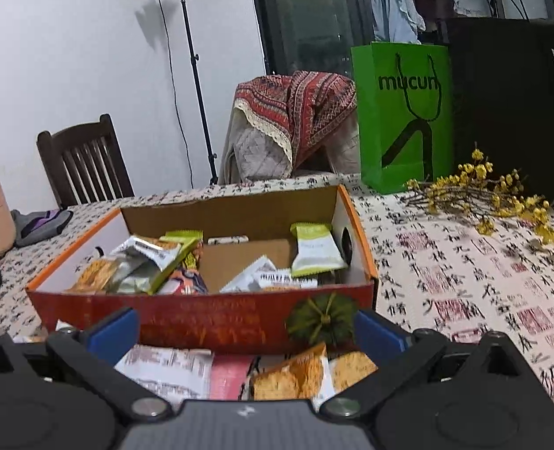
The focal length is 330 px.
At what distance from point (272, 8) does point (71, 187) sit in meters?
1.59

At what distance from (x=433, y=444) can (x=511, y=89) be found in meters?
0.60

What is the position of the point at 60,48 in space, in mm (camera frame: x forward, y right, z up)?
(879, -770, 654)

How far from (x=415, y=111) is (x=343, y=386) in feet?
1.59

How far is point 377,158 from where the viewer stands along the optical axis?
0.56m

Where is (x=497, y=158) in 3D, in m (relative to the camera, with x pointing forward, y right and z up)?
(0.487, 0.398, 0.120)

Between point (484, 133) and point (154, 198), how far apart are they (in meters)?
0.71

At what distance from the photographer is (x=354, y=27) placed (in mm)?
1755

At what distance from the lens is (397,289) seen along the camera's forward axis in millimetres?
324

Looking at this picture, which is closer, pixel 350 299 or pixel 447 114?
pixel 350 299

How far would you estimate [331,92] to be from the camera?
1.11m

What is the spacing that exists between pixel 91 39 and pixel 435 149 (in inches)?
52.97

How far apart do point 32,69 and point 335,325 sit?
113.9cm

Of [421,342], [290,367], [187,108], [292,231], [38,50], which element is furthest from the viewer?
[187,108]

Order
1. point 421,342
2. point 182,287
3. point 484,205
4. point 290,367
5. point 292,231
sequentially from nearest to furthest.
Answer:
point 421,342, point 290,367, point 182,287, point 292,231, point 484,205

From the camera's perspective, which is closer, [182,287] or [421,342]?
[421,342]

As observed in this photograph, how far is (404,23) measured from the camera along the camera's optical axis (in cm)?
205.6

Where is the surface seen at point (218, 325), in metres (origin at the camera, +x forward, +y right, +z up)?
(0.247, -0.045, -0.079)

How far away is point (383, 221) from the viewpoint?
47.4 centimetres

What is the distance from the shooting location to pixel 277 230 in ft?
1.50

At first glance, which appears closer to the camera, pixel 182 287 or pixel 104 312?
pixel 104 312

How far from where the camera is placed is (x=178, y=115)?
1.74 metres

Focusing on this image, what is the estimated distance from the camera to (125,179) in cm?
123.7
